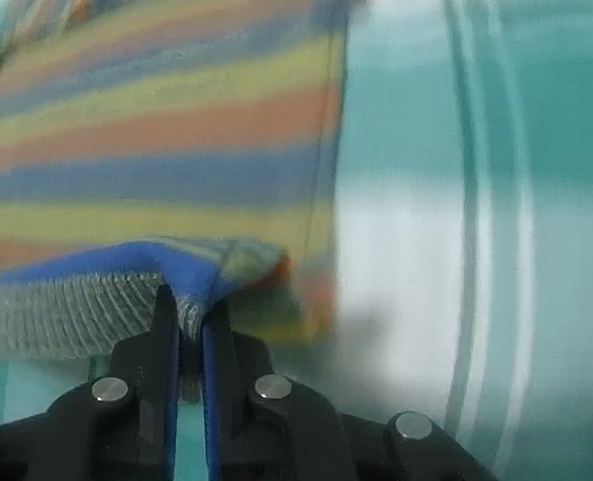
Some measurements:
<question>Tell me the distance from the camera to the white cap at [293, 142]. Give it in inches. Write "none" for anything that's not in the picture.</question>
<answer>none</answer>
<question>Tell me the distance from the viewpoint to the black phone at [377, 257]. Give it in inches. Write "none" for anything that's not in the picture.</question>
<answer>none</answer>
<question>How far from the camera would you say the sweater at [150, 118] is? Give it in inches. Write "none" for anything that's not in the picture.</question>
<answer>Approx. 9.3 in</answer>
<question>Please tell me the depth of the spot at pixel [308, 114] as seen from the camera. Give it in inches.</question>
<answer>Approx. 7.8 in</answer>
